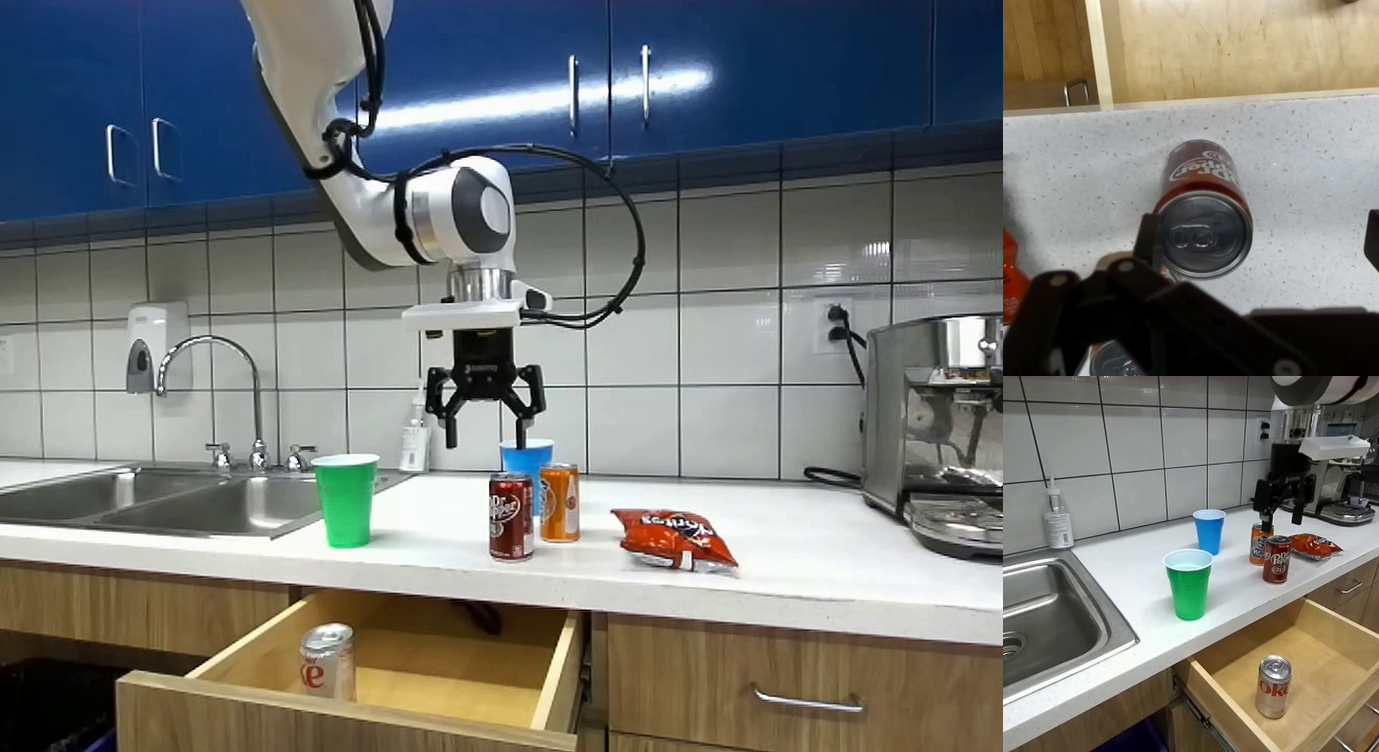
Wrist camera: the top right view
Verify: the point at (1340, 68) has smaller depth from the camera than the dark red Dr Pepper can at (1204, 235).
Nope
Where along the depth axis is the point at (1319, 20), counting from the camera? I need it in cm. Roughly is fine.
~41cm
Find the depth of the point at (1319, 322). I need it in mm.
~94mm
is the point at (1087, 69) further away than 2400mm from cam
Nope
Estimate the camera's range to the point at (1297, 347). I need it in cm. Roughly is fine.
~9cm
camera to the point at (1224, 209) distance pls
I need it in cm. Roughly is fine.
~20cm
